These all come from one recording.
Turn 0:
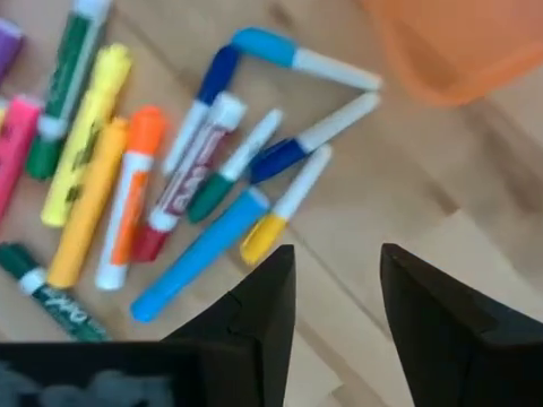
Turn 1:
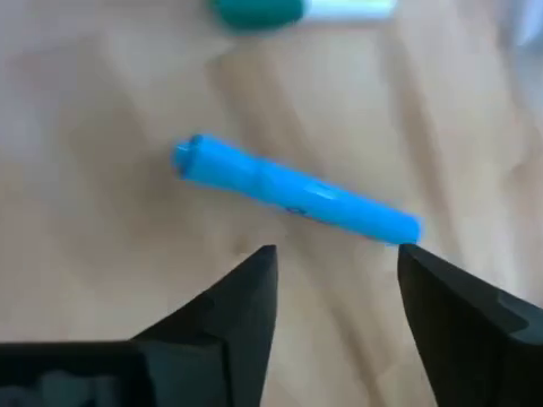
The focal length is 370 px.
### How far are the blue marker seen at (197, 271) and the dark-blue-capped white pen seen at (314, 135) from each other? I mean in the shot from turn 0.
Estimated: 11cm.

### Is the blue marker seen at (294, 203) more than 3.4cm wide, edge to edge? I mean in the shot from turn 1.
No.

